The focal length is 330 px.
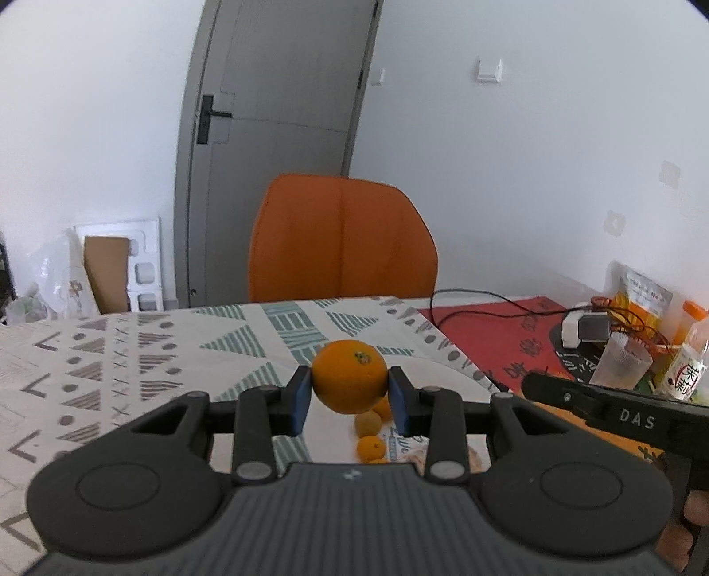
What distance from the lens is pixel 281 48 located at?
1197mm

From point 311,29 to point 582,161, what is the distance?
1355 mm

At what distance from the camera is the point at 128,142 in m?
1.10

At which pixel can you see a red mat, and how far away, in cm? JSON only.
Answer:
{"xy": [500, 332], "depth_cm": 53.7}

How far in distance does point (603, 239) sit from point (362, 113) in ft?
4.33

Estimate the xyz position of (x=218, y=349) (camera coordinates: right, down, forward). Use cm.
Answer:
(-15.4, 5.9, 35.6)

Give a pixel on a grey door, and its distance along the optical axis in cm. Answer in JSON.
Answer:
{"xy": [275, 132], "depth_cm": 140.3}

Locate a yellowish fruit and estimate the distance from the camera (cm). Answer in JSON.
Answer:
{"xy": [367, 422], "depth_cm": 27.8}

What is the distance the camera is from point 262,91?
1.27 m

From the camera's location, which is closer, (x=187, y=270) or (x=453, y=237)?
(x=453, y=237)

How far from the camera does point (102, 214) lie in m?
1.18

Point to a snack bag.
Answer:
[642, 297]

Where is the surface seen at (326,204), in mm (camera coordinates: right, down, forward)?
(-60, -211, 732)

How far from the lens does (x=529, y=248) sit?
828 millimetres

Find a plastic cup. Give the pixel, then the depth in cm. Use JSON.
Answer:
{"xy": [621, 359], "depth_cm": 36.1}

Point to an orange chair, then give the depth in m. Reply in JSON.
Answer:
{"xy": [341, 239], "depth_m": 0.773}

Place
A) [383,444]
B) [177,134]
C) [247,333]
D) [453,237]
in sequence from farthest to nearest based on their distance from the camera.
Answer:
[177,134] > [453,237] > [247,333] > [383,444]

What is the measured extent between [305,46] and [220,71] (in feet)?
1.39

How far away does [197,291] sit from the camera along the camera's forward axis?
1579 mm

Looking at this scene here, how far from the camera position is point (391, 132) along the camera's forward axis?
1328mm

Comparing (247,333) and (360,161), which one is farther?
(360,161)

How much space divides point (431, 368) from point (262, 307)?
253 mm

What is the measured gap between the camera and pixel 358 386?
0.12 meters
